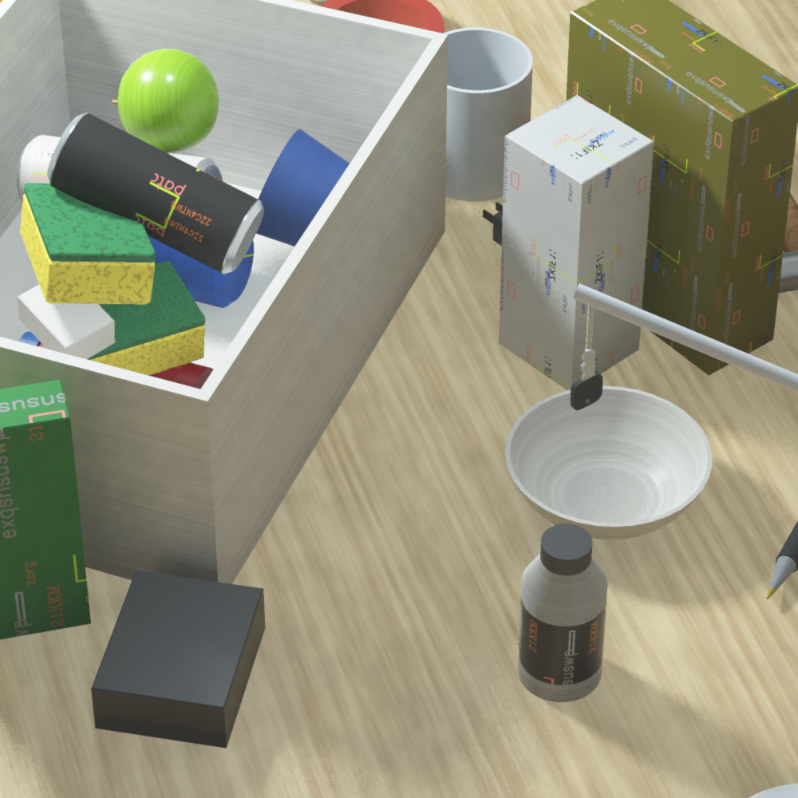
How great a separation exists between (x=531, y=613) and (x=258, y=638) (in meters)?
0.176

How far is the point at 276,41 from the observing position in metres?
2.024

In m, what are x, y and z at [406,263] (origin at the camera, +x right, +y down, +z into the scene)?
(0.005, -0.094, 2.015)

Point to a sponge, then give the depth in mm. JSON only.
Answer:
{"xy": [84, 250], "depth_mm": 1813}

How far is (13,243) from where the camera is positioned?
207.3cm

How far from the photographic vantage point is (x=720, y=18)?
2288mm

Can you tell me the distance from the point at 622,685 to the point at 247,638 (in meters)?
0.228

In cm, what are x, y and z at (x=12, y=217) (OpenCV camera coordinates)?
(-27.7, -13.0, 208.9)

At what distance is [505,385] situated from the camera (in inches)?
77.29

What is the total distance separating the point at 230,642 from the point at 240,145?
488 mm

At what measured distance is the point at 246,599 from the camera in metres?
1.763

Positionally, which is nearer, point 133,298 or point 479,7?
point 133,298

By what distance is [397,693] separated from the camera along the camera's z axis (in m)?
1.754

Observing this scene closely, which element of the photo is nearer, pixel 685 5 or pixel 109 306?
pixel 109 306

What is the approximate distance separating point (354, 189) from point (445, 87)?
17.0 cm

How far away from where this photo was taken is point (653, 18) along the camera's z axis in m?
1.913

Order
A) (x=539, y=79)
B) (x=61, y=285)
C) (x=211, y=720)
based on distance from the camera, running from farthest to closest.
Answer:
(x=539, y=79), (x=61, y=285), (x=211, y=720)

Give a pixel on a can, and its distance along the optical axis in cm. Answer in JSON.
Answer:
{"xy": [156, 192], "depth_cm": 185.0}

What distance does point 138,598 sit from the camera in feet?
5.787
